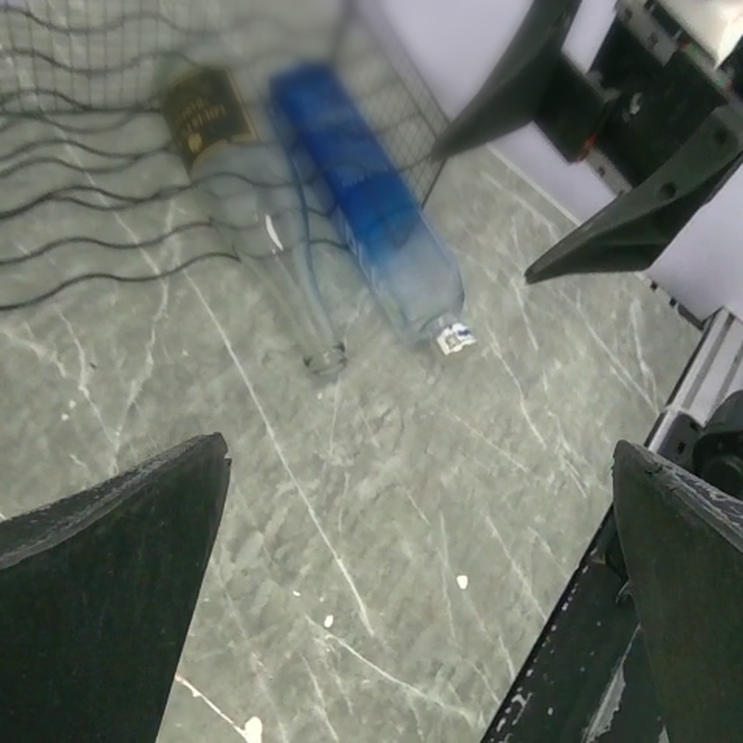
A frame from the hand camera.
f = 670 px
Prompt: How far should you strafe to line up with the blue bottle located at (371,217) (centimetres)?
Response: Left 5.8 cm

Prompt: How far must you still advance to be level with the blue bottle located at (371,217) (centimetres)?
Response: Around 37.0 cm

